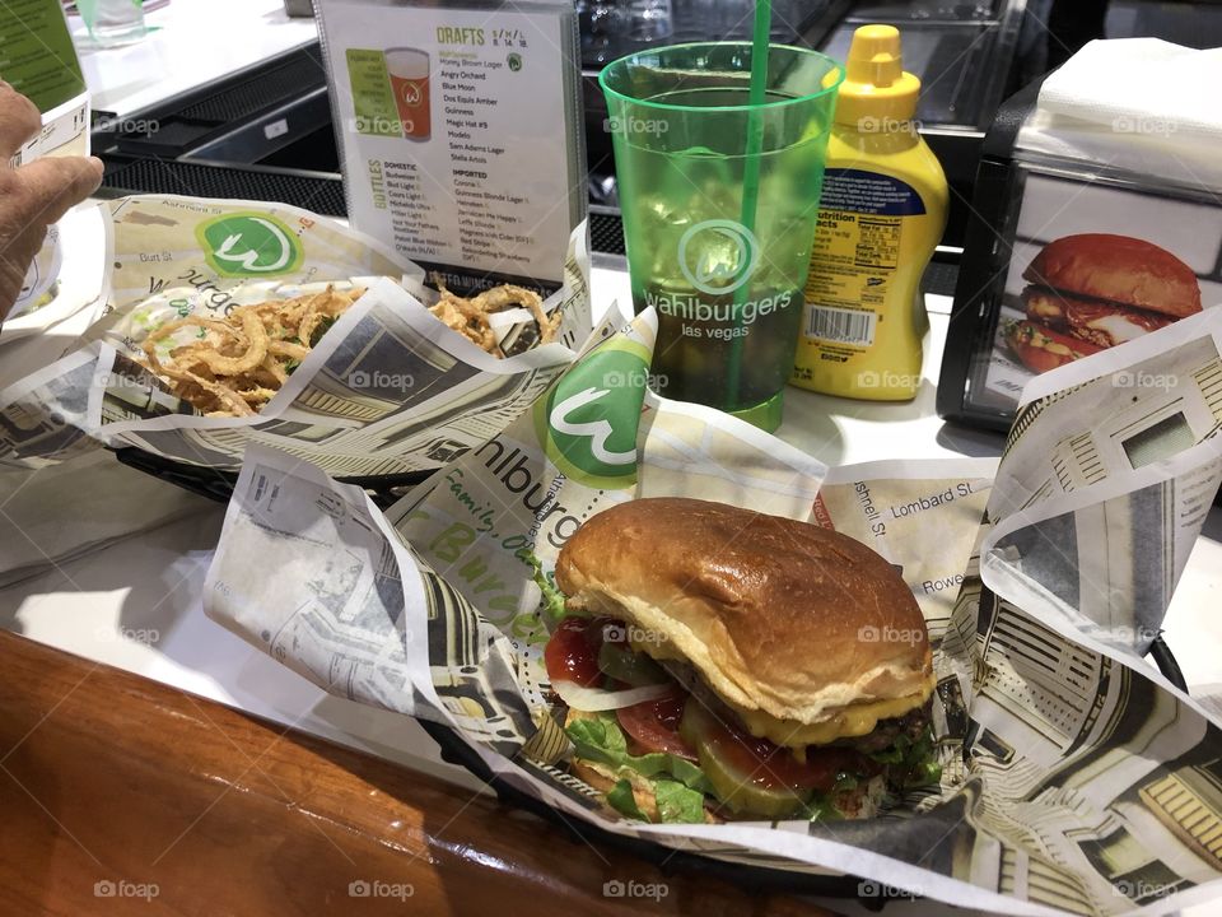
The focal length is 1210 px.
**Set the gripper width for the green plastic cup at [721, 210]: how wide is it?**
The span of the green plastic cup at [721, 210] from edge to edge is 7.8 centimeters.

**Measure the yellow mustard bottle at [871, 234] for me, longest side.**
The length of the yellow mustard bottle at [871, 234] is about 15.6 centimeters.

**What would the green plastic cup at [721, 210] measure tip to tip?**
Judging from the image, the green plastic cup at [721, 210] is about 14.9 centimeters long.

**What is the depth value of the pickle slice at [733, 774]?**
As far as I can tell, the pickle slice at [733, 774] is 38.4 centimeters from the camera.

